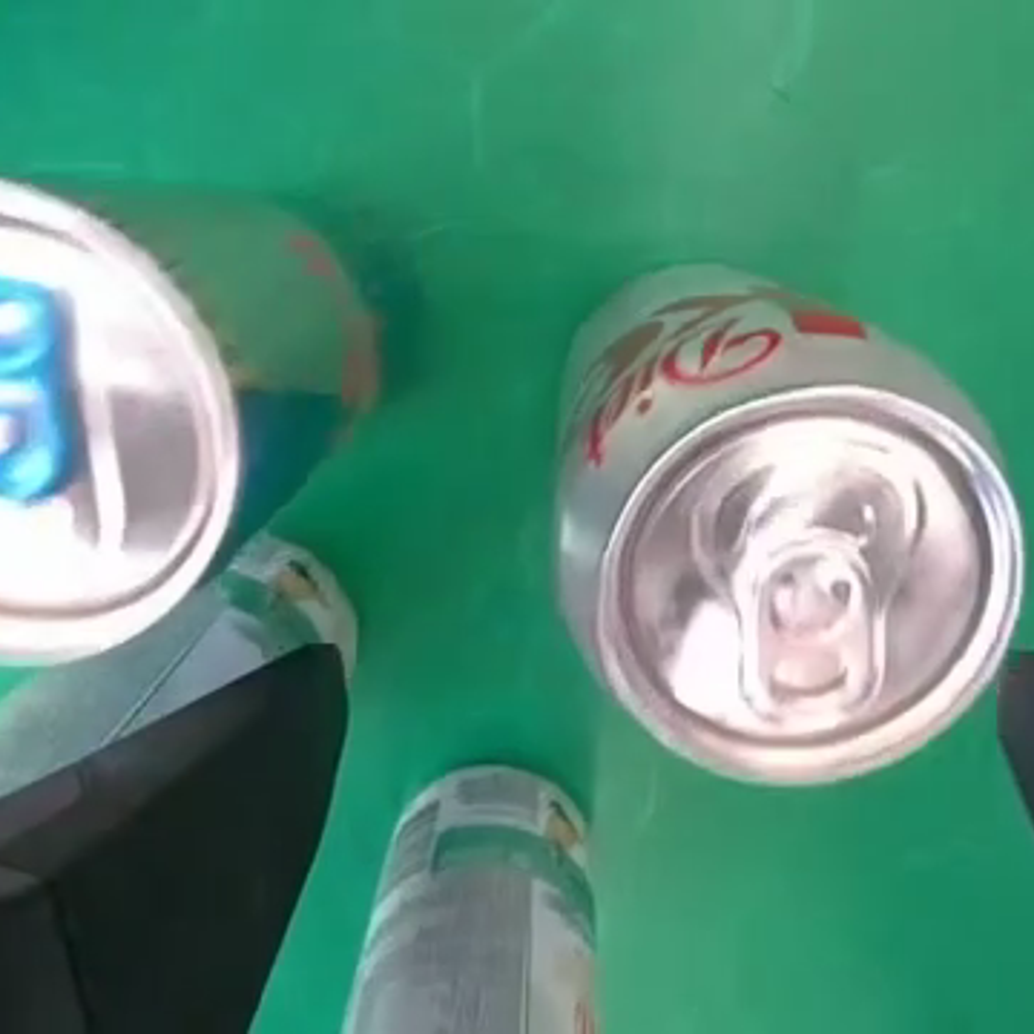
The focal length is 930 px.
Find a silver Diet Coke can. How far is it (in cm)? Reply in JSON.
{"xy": [791, 535], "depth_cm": 14.0}
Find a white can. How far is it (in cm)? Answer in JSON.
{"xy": [478, 960], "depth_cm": 19.4}
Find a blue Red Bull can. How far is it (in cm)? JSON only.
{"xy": [50, 377], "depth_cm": 9.6}
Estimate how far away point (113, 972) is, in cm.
6.3
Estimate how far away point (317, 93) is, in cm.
21.5
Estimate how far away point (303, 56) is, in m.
0.21
